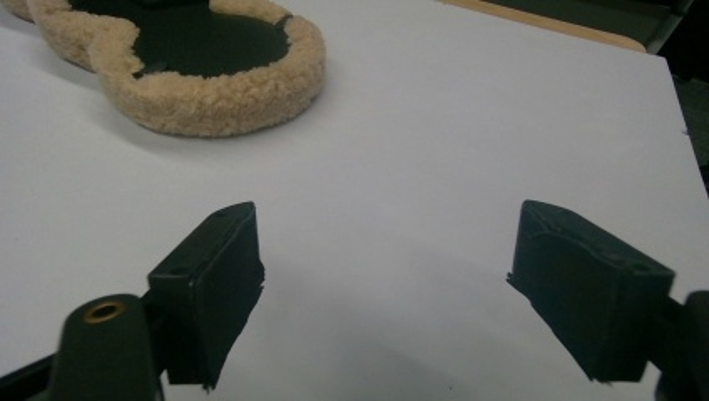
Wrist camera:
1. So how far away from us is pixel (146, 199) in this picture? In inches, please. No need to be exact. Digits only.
7
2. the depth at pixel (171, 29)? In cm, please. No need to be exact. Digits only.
23
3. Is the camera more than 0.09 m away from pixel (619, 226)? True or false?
True.
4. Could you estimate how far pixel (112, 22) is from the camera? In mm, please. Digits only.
214
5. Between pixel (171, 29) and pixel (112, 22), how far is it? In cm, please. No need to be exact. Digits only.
3
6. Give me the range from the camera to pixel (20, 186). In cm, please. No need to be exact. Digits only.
16
